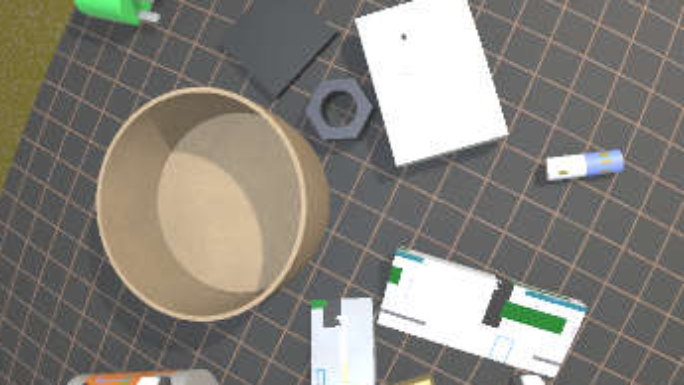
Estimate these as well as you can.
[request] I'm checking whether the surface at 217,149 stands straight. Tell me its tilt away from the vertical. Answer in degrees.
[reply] 90
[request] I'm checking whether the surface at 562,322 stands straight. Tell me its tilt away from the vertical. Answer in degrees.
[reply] 66
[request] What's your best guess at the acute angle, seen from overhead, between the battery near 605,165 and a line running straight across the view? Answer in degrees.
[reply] 7
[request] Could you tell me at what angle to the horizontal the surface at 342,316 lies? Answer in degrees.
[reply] 15
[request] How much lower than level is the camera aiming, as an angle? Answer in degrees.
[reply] 78
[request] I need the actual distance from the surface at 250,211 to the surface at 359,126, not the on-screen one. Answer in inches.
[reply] 4
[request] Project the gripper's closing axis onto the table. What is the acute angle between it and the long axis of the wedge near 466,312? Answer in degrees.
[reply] 17
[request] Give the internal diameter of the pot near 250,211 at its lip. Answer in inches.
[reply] 5
